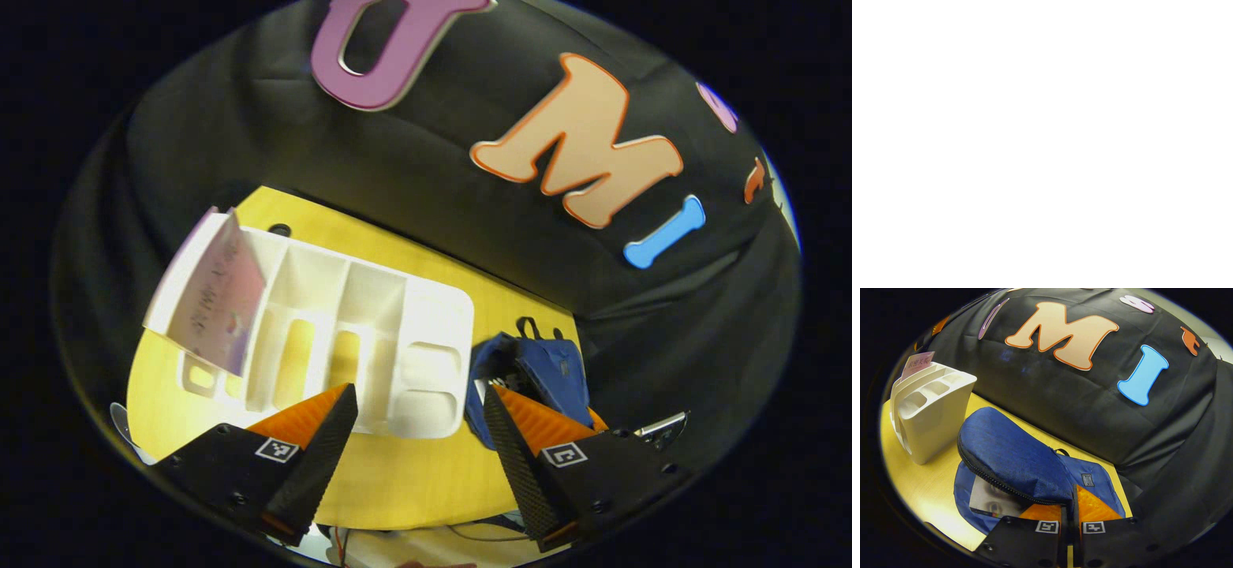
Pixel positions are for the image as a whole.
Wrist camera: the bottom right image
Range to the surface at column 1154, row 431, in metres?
0.437 metres

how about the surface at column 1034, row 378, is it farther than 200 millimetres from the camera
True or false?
true

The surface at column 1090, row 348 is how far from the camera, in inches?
14.2 inches

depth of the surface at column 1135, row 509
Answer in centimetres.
52.1 centimetres

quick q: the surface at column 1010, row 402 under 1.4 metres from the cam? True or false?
true

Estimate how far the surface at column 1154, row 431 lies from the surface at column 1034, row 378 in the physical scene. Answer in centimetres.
60.2 centimetres

